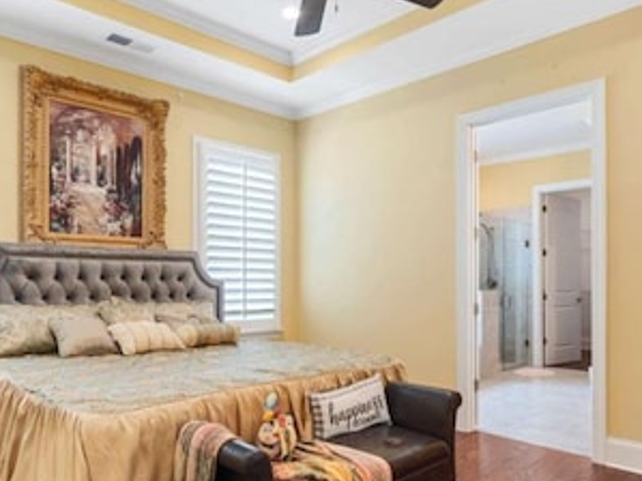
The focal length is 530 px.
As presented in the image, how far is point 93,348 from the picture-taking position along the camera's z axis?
3202 mm

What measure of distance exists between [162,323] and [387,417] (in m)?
1.78

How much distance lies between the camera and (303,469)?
1990mm

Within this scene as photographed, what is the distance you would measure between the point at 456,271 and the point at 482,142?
9.38ft

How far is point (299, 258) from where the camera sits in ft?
18.2

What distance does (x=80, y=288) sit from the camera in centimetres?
388

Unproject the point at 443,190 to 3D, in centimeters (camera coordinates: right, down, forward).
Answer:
(99, -39, 436)

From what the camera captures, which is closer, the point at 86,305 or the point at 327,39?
the point at 86,305

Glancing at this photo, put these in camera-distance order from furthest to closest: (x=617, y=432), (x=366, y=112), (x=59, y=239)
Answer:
1. (x=366, y=112)
2. (x=59, y=239)
3. (x=617, y=432)

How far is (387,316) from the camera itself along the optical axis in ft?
15.4

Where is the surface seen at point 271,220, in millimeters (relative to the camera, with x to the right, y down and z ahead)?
(-494, -181, 5371)

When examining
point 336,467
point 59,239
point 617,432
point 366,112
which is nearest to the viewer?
point 336,467

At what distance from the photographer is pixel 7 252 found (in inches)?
142

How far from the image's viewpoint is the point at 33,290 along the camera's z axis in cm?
365

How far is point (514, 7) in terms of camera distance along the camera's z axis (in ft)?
11.7

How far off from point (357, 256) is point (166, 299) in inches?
69.3

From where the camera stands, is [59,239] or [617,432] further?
[59,239]

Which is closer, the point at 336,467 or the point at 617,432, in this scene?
the point at 336,467

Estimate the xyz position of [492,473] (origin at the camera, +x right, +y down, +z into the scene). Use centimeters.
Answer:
(106, 145, 321)

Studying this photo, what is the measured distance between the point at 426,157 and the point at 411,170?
6.8 inches

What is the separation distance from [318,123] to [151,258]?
219 cm

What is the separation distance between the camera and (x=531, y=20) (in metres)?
3.72

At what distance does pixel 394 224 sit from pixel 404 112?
0.96 meters
